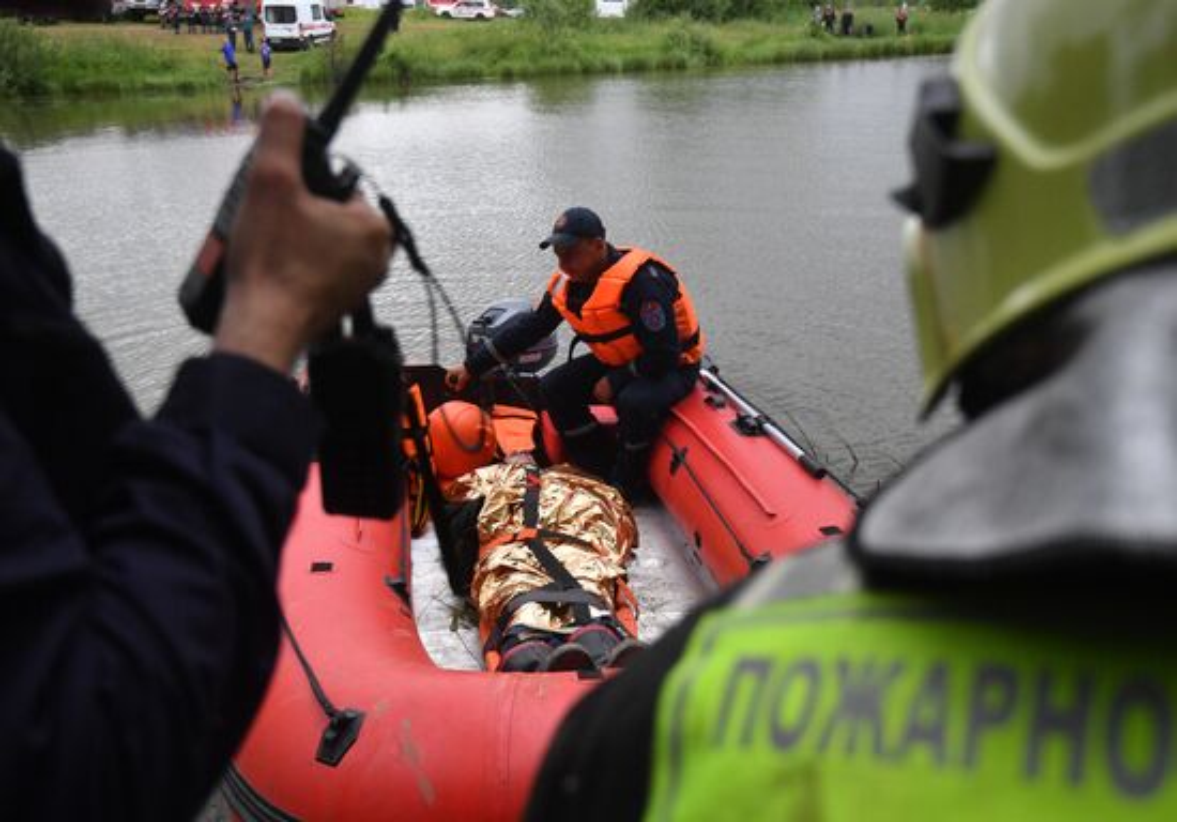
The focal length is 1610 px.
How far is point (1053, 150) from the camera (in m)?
2.371
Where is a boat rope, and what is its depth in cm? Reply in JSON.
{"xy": [337, 718], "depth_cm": 409.4}
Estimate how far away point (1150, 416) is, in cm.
219.8
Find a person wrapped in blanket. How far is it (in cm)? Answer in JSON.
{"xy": [540, 559], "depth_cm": 483.5}
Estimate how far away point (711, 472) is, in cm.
538.5
